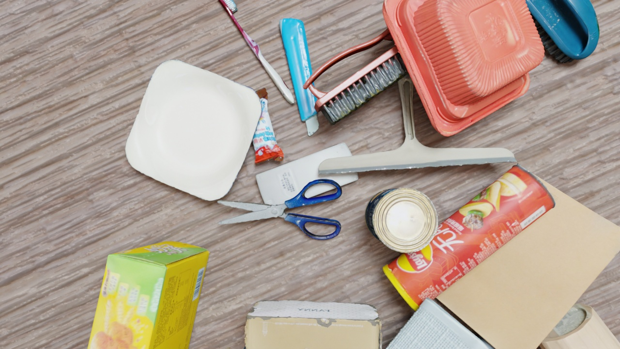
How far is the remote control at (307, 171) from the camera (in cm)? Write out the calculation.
Opposite edges: (258, 189), (352, 154)
Physical size across the view: about 13.6 cm
Size in pixels = sqrt((352 - 258)^2 + (189 - 154)^2) = 100 px
Focal length: about 440 px
Distance = focal length * physical size / size in pixels = 440 * 13.6 / 100 = 59.8 cm
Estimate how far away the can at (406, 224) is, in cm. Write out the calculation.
Opposite edges: (365, 220), (437, 220)
Physical size across the view: about 8.9 cm
Size in pixels = 437 - 365 = 72 px
Distance = focal length * physical size / size in pixels = 440 * 8.9 / 72 = 54.4 cm
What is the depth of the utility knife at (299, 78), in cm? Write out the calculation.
Opposite edges: (288, 18), (316, 131)
Physical size across the view: about 16.2 cm
Size in pixels = sqrt((316 - 288)^2 + (131 - 18)^2) = 116 px
Distance = focal length * physical size / size in pixels = 440 * 16.2 / 116 = 61.4 cm
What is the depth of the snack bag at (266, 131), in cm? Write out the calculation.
Opposite edges: (260, 89), (268, 159)
Physical size across the view: about 9.8 cm
Size in pixels = sqrt((268 - 260)^2 + (159 - 89)^2) = 70 px
Distance = focal length * physical size / size in pixels = 440 * 9.8 / 70 = 61.6 cm
